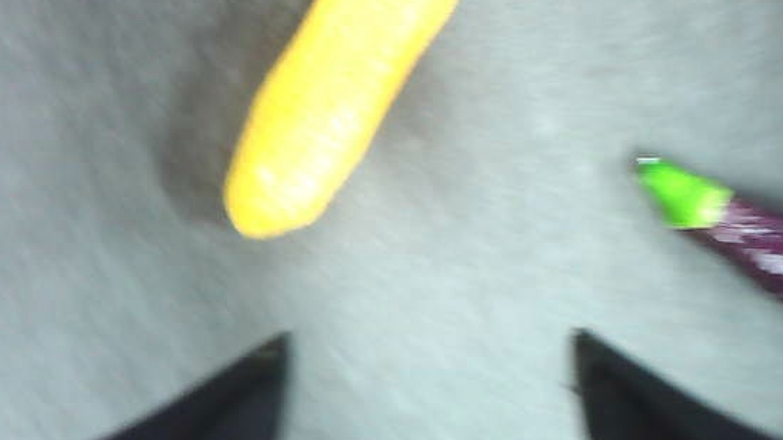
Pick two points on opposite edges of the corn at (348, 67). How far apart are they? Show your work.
Physical size ≈ 3.9 cm
Opposite edges: (294, 36), (396, 95)
Apparent size = √((396 - 294)² + (95 - 36)²) = 118 px
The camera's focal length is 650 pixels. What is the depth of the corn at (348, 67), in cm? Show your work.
Distance = focal length × physical size / apparent size = 650 × 3.9 / 118 = 21.5 cm
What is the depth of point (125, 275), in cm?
23.1
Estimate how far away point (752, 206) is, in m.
0.253
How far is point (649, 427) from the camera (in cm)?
9.8
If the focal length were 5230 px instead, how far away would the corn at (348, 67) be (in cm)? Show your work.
Distance = focal length × physical size / apparent size = 5230 × 3.9 / 118 = 172.9 cm
